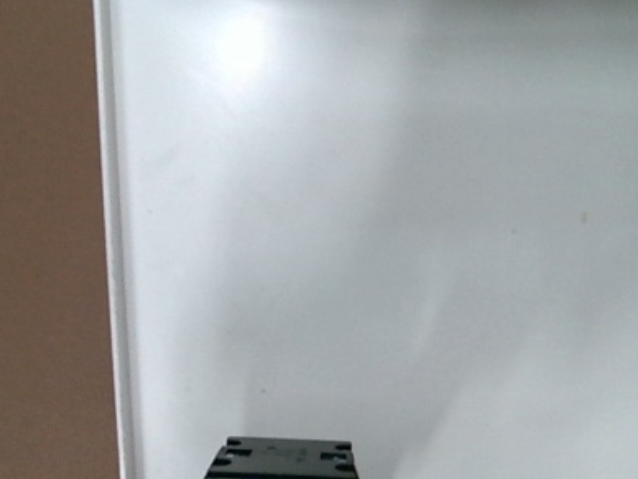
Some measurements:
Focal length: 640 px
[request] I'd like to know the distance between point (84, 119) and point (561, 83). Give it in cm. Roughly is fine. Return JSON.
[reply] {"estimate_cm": 18}
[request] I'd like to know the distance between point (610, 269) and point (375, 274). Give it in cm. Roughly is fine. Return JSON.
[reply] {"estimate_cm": 7}
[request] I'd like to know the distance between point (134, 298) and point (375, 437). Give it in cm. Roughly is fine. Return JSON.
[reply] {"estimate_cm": 8}
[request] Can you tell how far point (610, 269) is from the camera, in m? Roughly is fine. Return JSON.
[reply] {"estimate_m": 0.18}
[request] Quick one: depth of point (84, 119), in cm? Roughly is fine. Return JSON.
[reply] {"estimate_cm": 26}
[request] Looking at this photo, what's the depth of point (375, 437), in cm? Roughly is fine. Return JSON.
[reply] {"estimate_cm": 18}
